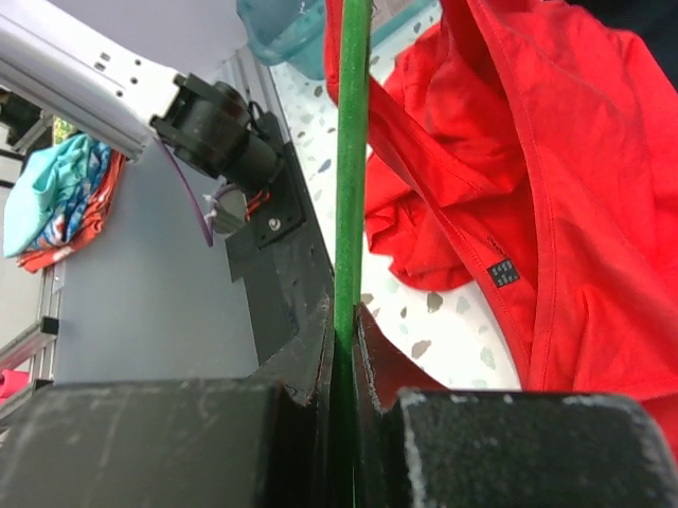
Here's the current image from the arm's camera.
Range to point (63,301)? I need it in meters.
0.713

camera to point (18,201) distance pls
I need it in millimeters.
748

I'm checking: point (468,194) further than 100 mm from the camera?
yes

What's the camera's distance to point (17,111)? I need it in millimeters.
1205

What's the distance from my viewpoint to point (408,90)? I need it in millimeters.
385

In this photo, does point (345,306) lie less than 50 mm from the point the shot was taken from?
no

